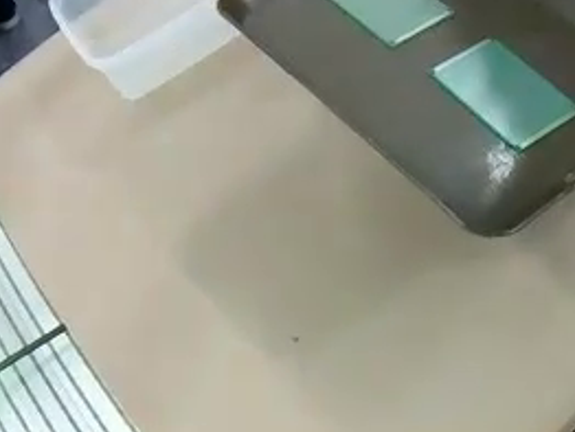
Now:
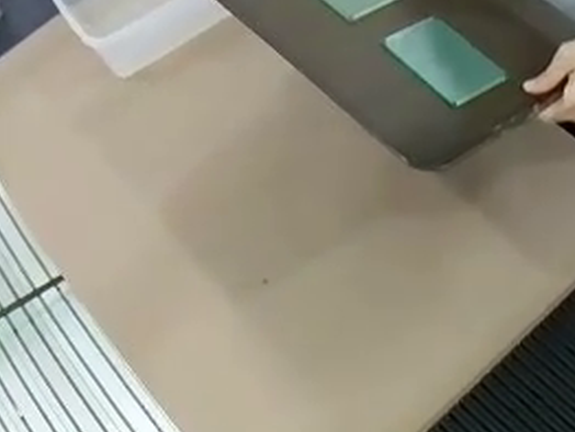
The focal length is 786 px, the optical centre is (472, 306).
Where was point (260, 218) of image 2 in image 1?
[289, 264]
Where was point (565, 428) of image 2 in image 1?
out of view
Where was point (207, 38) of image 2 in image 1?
[227, 54]
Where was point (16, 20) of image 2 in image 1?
[32, 27]
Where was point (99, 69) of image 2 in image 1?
[105, 91]
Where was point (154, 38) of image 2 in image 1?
[166, 55]
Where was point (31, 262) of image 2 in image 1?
[39, 305]
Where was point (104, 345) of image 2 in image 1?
[119, 400]
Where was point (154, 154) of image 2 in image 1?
[169, 188]
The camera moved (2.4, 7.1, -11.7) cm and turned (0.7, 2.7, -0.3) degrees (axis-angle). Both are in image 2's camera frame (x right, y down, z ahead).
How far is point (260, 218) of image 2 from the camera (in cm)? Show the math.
Same point in image 1: (289, 264)
Lens distortion: too large to triangulate
Depth by eye ≈ 92.5 cm
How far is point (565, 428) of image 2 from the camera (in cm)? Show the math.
Same point in image 1: out of view, so can't triangulate
Depth by eye ≈ 80.7 cm
